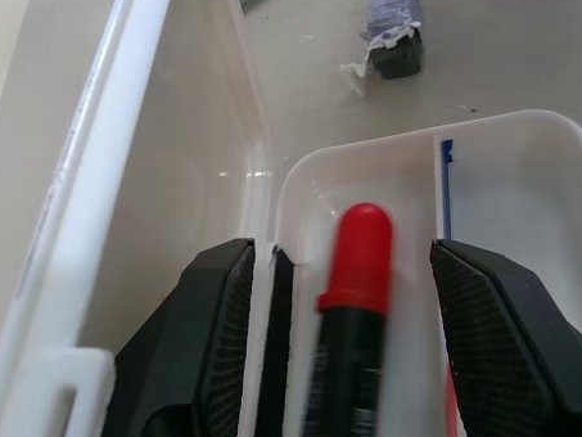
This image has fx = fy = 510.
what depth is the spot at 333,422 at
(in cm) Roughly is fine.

13 centimeters, roughly.

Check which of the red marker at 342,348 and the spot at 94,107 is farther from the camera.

The red marker at 342,348 is deeper.

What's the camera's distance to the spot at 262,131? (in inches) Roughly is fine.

Looks like 8 inches.

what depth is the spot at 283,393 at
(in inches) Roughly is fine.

It's about 6 inches away.

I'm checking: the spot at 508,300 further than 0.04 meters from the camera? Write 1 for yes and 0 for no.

1

